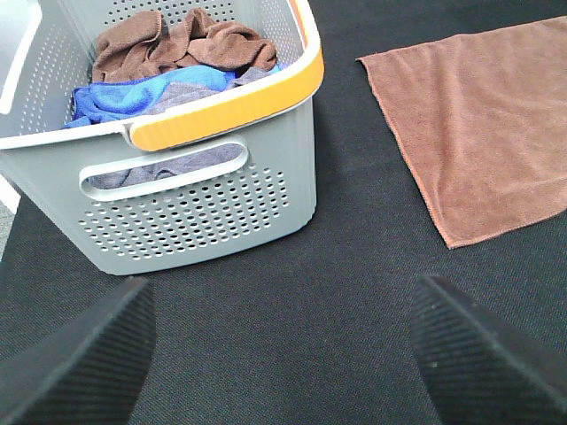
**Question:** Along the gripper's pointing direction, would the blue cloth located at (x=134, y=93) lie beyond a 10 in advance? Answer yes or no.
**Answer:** Yes

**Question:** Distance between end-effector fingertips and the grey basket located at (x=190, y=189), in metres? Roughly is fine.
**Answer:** Estimated at 0.23 m.

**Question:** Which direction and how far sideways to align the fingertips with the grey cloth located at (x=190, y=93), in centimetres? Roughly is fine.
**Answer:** Approximately 9 cm left.

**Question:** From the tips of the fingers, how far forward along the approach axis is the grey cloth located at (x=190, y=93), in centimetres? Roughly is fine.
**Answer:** Estimated 37 cm.

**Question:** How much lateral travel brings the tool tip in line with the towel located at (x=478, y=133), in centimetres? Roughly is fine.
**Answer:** Should be 22 cm right.

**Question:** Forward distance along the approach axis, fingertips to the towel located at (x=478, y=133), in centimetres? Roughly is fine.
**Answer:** 37 cm forward.

